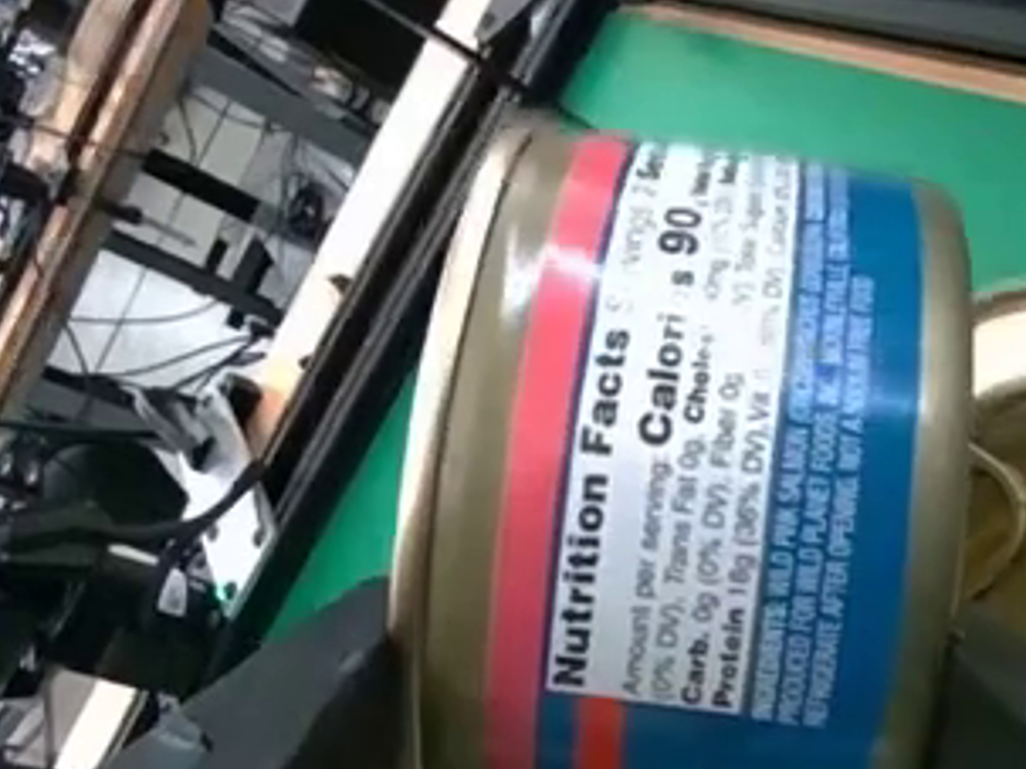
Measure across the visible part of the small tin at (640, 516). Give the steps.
Real span ≈ 4.4 cm
Edges: (403, 489), (955, 552)
Span in pixels = √((955 - 403)² + (552 - 489)²) = 556 px
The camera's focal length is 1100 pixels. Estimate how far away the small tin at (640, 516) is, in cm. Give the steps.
Distance = focal length × real span / span in pixels = 1100 × 4.4 / 556 = 8.7 cm
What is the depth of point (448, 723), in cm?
9.2
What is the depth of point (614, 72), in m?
0.440
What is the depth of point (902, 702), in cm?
8.7
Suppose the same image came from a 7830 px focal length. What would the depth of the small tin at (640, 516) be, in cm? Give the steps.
Distance = focal length × real span / span in pixels = 7830 × 4.4 / 556 = 62.0 cm
